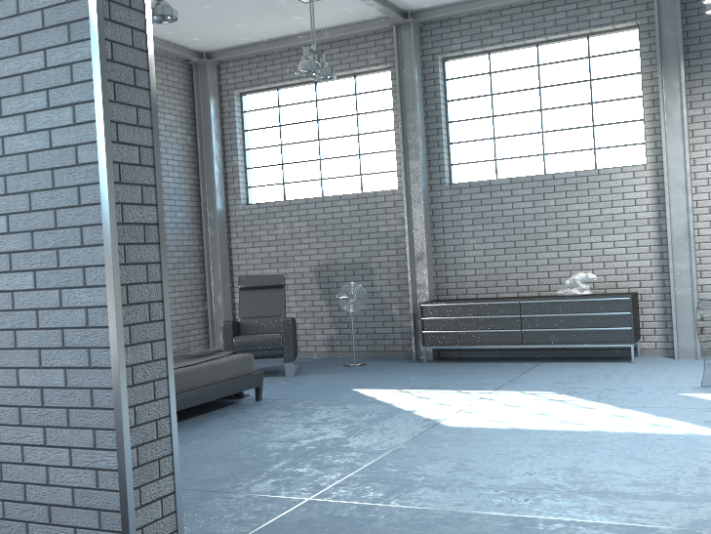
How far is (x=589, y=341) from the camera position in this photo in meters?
8.97

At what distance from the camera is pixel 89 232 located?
300 cm

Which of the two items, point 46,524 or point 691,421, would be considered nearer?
point 46,524

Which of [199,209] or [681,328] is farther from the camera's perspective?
[199,209]

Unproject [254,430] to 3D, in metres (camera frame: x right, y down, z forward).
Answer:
(-0.74, 1.19, 6.31)

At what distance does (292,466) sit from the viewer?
16.8ft

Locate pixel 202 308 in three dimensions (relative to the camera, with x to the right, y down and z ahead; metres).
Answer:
(-2.00, 0.55, 11.20)

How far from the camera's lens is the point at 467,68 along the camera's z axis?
10152mm

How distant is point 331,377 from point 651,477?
484 centimetres

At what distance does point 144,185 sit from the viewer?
10.3ft

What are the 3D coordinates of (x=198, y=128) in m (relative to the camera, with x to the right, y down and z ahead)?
(-2.04, -1.80, 11.14)

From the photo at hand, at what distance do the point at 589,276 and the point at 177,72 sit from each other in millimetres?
5684

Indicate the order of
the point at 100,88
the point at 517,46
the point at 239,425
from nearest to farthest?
the point at 100,88
the point at 239,425
the point at 517,46

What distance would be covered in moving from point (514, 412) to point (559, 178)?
152 inches

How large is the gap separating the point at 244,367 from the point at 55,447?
4.38 m

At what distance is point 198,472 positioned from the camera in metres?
5.08

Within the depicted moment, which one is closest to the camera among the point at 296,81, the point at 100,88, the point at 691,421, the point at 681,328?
the point at 100,88

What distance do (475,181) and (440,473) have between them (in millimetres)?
5832

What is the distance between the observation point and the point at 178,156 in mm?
10910

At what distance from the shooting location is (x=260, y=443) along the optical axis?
5.81 meters

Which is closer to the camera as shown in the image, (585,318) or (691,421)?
(691,421)

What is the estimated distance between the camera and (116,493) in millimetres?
2991

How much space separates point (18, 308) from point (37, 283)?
5.3 inches
